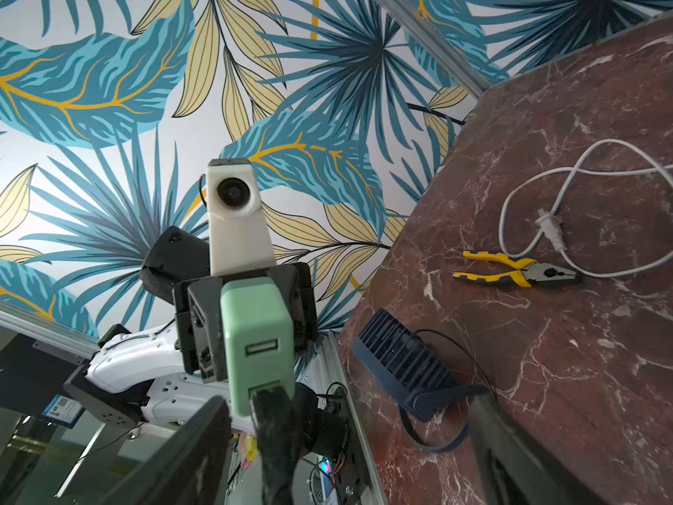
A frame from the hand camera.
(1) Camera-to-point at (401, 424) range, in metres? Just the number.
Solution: 0.428
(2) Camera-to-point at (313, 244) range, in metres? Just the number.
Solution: 0.753
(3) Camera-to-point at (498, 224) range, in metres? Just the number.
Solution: 0.441
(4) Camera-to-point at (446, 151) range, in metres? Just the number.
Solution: 0.764
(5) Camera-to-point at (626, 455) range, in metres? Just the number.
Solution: 0.213
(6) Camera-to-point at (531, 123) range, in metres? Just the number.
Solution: 0.481
